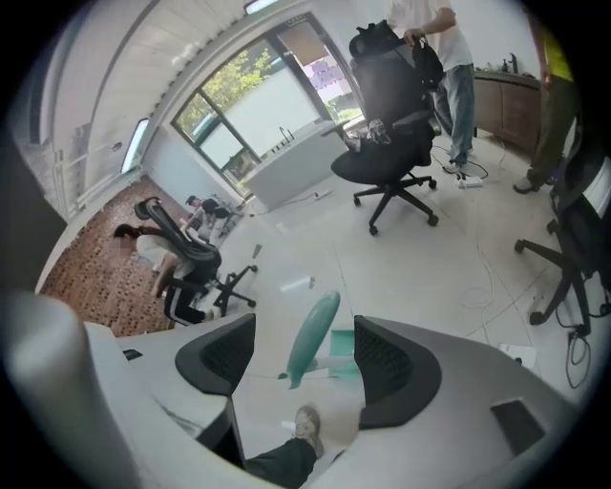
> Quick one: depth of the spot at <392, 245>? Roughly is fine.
about 4 feet
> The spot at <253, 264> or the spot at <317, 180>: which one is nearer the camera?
the spot at <253, 264>
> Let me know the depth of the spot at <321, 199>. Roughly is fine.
about 8 feet
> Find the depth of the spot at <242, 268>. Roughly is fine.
about 8 feet
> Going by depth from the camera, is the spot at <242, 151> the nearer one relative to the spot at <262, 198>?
no
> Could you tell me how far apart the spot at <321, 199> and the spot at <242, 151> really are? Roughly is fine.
about 13 feet
